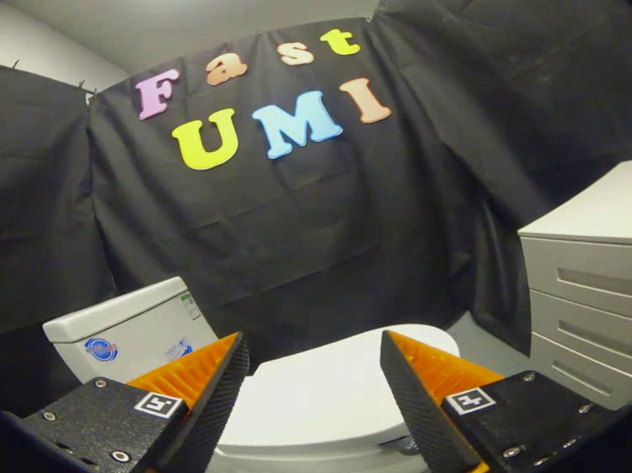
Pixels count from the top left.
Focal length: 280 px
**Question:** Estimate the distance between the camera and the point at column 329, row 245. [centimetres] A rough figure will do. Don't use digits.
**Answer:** One hundred seventeen centimetres.

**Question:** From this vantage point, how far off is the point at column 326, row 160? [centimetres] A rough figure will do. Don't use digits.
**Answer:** One hundred twenty-two centimetres.

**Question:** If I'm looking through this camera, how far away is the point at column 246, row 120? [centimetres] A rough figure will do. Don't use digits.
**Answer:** One hundred twenty-five centimetres.

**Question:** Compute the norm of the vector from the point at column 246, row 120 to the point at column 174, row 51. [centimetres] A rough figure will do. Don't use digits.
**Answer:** Two hundred six centimetres.

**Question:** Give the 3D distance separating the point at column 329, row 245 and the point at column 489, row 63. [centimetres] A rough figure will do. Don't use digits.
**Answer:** One hundred nine centimetres.

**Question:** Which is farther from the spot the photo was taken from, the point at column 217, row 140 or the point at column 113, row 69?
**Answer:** The point at column 113, row 69.

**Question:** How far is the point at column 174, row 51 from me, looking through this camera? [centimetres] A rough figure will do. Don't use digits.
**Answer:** Two hundred two centimetres.

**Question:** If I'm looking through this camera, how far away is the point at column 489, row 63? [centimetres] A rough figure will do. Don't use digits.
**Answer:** Seventy-two centimetres.

